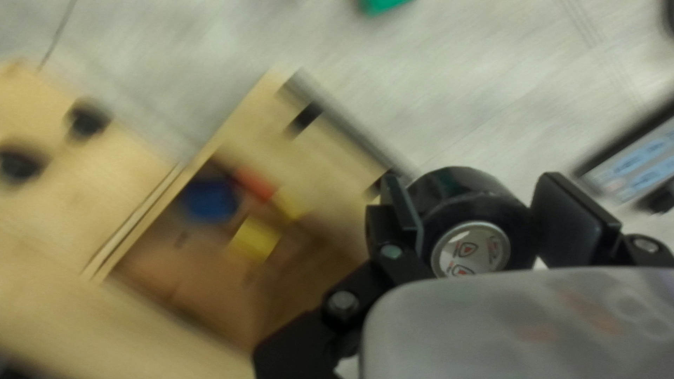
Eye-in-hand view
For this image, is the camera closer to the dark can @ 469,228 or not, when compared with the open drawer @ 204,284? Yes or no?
Yes.
